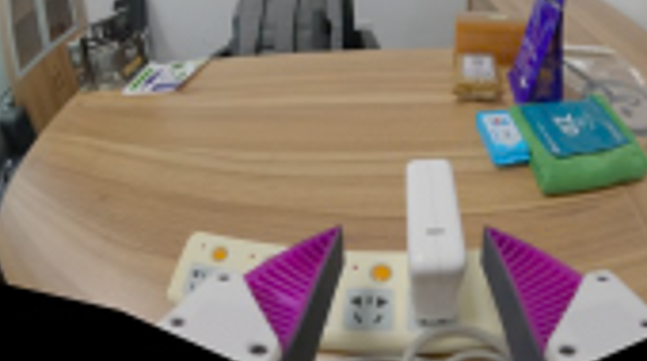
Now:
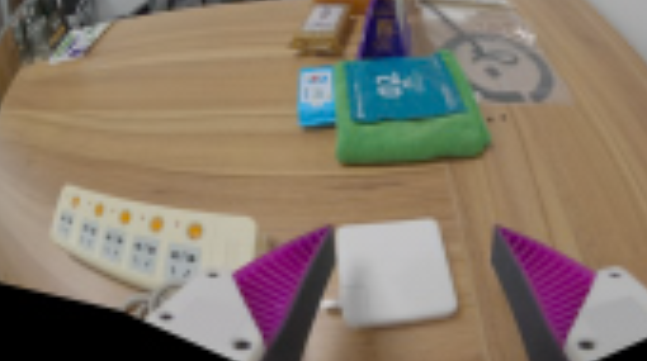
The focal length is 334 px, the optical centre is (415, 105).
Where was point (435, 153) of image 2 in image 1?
[616, 179]
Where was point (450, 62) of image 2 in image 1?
[605, 104]
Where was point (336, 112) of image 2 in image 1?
[532, 149]
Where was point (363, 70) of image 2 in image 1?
[539, 113]
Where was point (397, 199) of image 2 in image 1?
[599, 220]
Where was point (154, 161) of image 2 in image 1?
[329, 205]
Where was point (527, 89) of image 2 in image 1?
out of view
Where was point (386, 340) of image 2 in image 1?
hidden
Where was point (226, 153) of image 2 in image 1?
hidden
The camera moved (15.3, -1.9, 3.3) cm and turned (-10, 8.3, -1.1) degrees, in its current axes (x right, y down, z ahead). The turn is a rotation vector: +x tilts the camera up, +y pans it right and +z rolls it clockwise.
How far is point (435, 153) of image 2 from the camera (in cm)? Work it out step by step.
In image 1: (616, 179)
Lens distortion: too large to triangulate
Estimated depth: about 31.7 cm
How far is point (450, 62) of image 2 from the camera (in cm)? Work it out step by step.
In image 1: (605, 104)
Lens distortion: too large to triangulate
Estimated depth: about 39.3 cm
